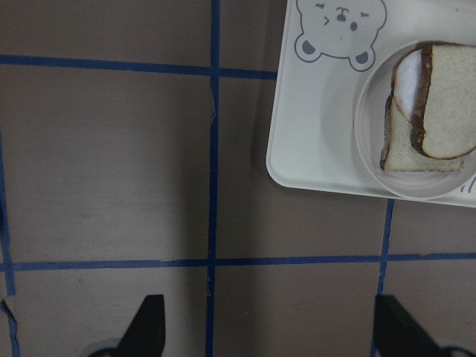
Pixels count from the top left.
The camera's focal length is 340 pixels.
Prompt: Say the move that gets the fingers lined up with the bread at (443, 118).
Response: 226 mm to the right, 101 mm up

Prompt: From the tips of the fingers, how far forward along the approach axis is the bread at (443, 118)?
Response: 261 mm

